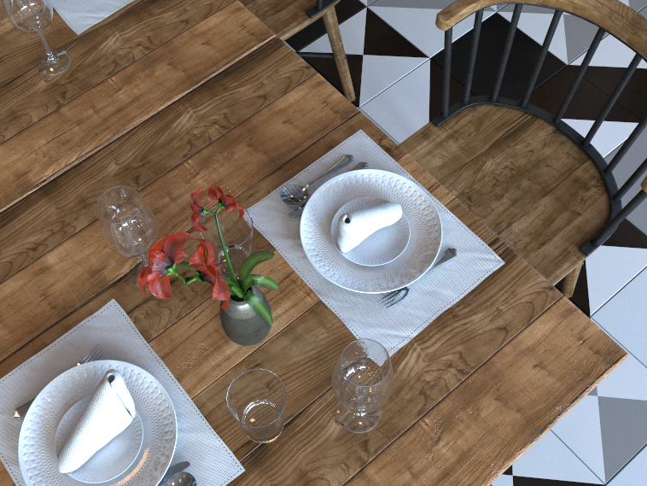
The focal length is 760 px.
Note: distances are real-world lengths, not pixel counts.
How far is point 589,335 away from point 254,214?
0.56 m

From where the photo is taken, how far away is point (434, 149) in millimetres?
1692

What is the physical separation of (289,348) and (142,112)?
1.77ft

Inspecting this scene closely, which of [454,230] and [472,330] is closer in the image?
[472,330]

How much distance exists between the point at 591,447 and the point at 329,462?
3.33 feet

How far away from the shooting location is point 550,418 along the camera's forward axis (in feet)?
3.68

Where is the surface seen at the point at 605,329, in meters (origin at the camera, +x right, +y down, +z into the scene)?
(0.73, 0.22, 2.00)

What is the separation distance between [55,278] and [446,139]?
908 millimetres

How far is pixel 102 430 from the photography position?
1.05 meters

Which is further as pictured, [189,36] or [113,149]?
[189,36]

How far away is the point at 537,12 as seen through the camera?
8.29 ft

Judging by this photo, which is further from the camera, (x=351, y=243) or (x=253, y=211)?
(x=253, y=211)

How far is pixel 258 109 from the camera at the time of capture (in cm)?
139

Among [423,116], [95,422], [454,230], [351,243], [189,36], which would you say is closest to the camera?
[95,422]

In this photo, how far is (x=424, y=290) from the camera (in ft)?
3.99

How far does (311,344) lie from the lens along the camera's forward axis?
1173 mm

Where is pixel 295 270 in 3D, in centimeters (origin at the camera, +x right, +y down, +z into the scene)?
(-5, 4, 123)

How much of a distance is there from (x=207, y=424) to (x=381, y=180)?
50 centimetres

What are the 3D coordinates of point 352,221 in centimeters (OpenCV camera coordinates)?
(4, -3, 112)

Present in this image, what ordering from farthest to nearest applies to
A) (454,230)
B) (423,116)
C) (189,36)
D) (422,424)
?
(423,116) → (189,36) → (454,230) → (422,424)

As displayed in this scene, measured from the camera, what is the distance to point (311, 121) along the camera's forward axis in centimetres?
137

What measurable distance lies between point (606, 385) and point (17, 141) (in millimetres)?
1492

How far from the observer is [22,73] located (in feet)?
4.69
